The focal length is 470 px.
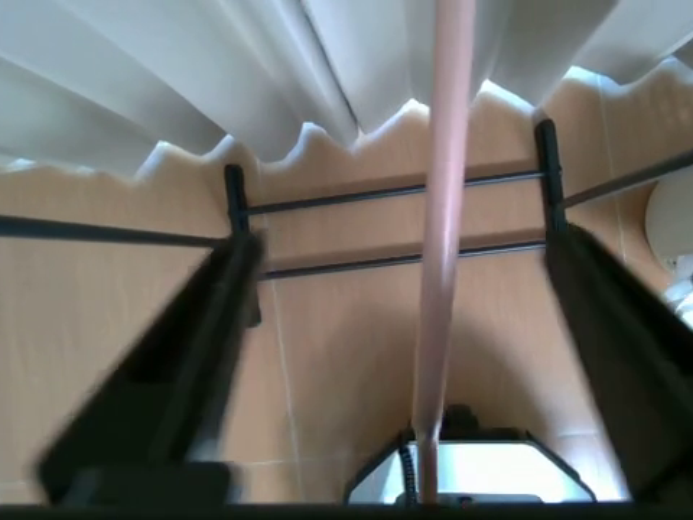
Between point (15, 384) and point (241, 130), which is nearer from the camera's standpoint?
point (241, 130)

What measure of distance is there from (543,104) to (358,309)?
0.67 metres

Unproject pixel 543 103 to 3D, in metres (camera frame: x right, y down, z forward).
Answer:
(0.473, -0.375, 1.095)

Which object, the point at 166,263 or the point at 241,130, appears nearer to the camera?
the point at 241,130

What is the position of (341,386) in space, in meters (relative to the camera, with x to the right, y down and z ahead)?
(-0.011, 0.317, 1.167)

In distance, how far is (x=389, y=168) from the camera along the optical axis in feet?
3.83

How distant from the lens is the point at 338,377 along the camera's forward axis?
1.17 meters

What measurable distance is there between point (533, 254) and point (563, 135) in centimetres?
29.9

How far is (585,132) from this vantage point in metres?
1.10

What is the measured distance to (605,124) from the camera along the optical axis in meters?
1.09

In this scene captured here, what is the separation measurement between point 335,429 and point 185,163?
787 millimetres

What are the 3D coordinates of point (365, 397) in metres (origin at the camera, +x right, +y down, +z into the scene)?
(0.050, 0.343, 1.156)

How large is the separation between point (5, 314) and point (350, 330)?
3.176 feet

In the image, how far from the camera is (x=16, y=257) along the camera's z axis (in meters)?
1.34

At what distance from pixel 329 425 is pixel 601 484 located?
668 millimetres

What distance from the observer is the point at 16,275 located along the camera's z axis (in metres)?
1.33

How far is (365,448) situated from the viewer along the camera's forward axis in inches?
45.12

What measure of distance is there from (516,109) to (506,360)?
2.013 feet

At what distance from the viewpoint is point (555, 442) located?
42.89 inches

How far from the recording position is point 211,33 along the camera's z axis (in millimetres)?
619
